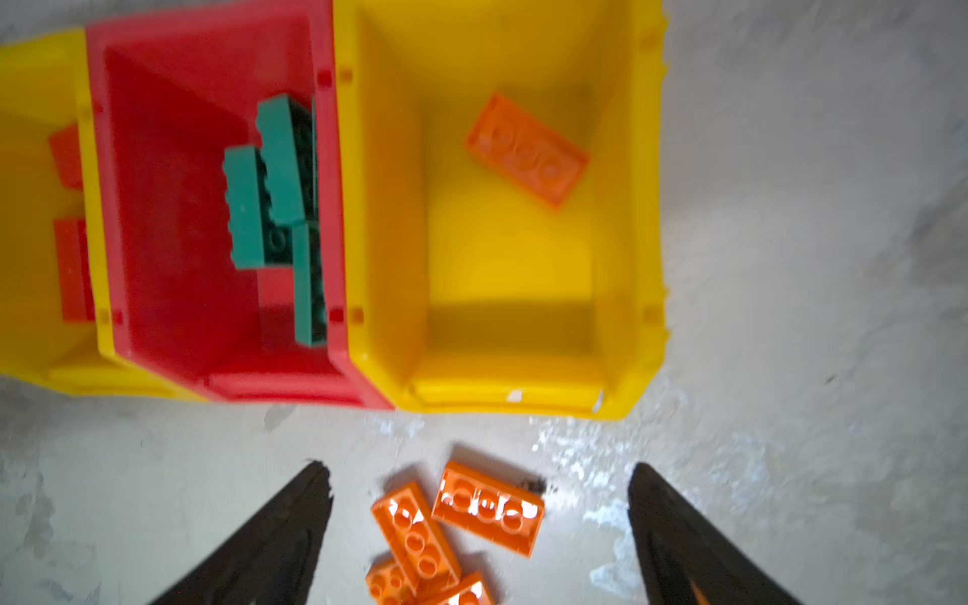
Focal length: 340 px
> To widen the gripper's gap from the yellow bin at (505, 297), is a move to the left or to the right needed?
left
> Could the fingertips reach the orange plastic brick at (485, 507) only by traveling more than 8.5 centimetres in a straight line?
Yep
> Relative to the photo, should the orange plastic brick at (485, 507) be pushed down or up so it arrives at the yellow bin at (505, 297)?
up
